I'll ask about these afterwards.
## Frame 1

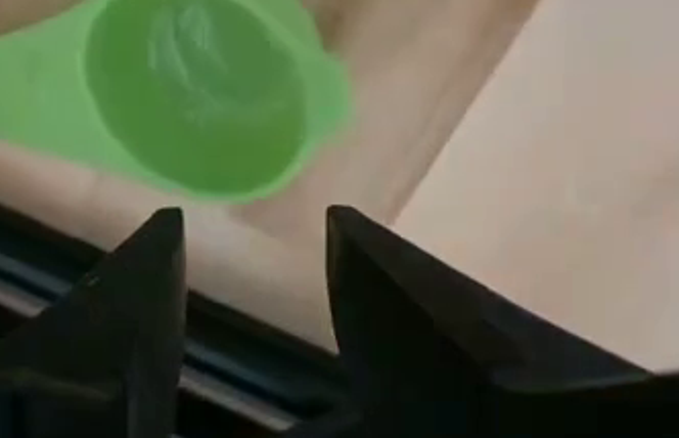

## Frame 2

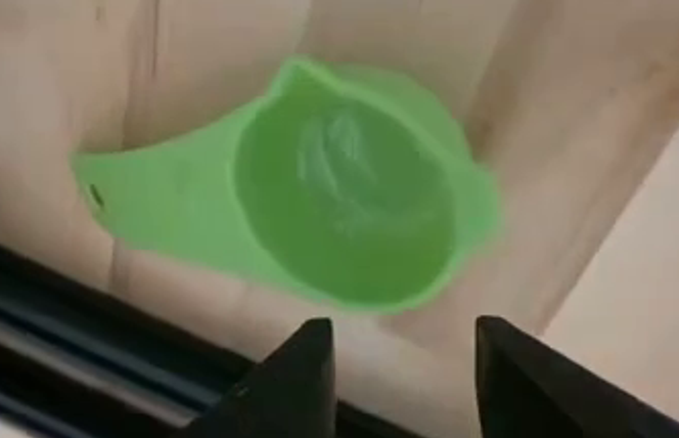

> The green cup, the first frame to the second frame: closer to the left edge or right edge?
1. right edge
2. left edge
1. right edge
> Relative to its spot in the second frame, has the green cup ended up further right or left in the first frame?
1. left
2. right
1. left
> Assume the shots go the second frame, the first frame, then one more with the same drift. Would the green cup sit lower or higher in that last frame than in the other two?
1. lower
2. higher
2. higher
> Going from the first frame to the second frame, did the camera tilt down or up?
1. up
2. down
1. up
